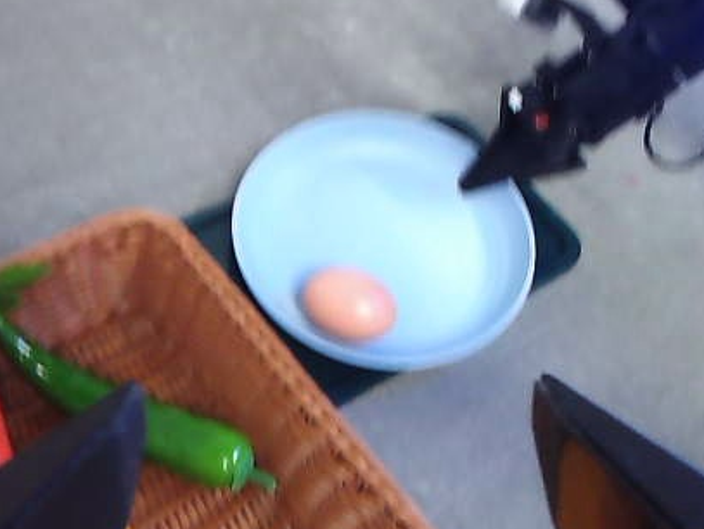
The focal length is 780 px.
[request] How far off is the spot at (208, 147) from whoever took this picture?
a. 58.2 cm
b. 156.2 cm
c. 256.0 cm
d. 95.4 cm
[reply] a. 58.2 cm
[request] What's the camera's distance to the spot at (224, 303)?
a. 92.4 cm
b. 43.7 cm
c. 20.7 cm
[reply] b. 43.7 cm
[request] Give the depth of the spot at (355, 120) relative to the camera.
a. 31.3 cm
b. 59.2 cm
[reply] b. 59.2 cm
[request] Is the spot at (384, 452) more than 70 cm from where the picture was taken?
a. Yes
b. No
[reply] b. No
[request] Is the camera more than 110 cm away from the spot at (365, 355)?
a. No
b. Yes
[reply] a. No
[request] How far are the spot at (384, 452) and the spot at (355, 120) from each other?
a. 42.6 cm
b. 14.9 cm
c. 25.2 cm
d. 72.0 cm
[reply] c. 25.2 cm
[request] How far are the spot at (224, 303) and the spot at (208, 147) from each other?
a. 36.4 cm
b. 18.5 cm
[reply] b. 18.5 cm
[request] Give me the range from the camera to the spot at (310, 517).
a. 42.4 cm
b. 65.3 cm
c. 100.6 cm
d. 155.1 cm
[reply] a. 42.4 cm
